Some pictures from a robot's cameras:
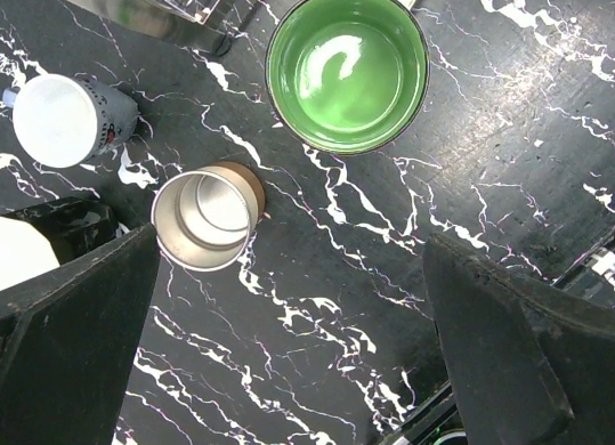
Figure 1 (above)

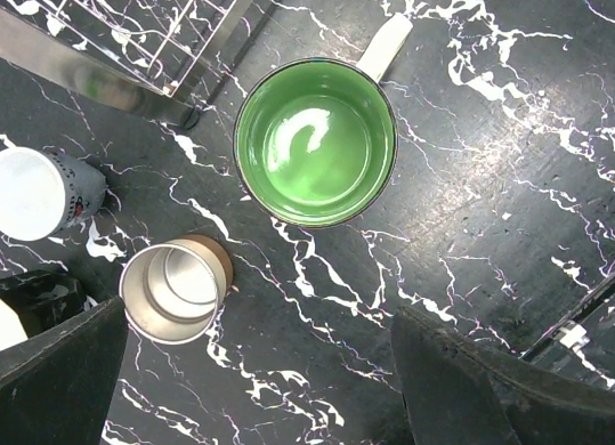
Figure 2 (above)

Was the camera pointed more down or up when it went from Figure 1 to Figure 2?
up

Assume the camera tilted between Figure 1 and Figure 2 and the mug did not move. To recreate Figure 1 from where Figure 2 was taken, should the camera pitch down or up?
down

